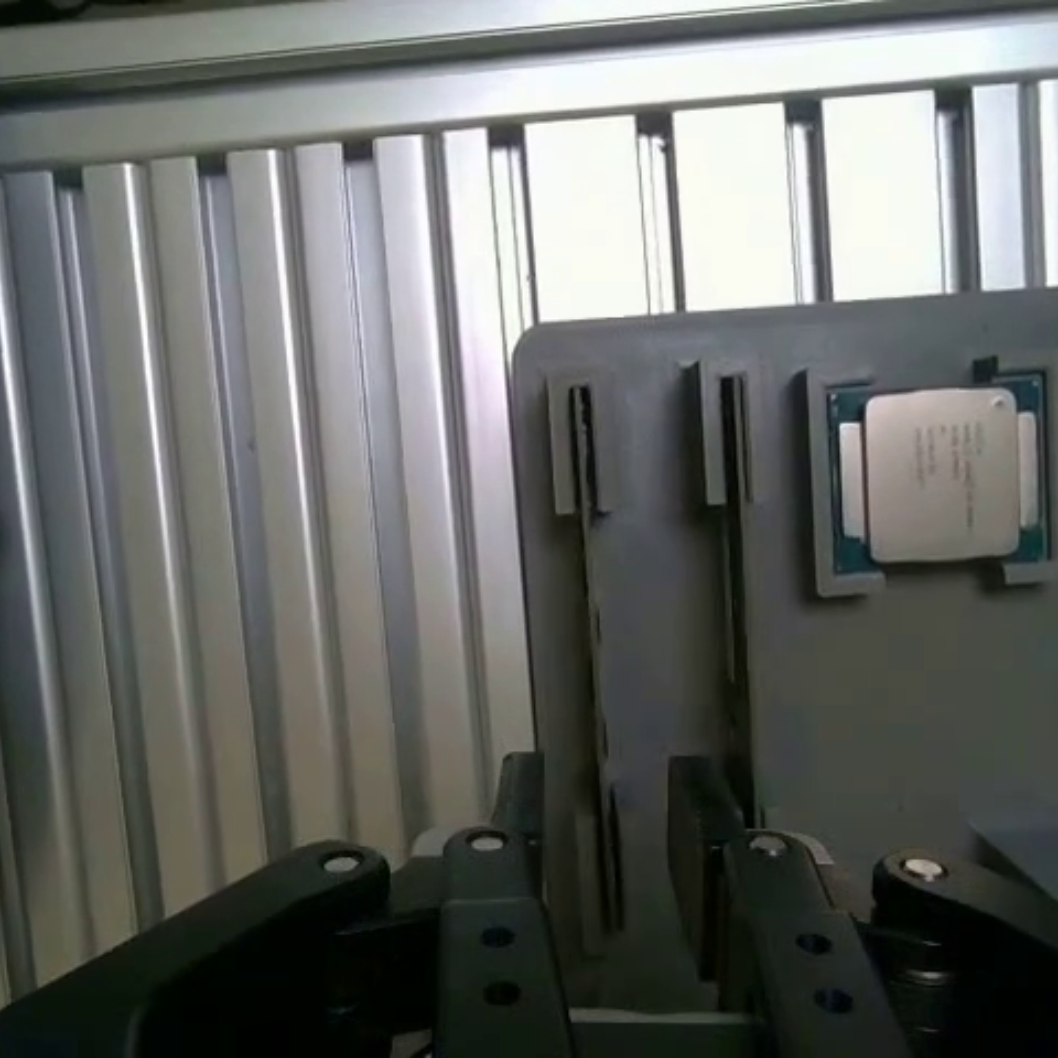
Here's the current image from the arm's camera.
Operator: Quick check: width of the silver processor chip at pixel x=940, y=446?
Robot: about 3.8 cm
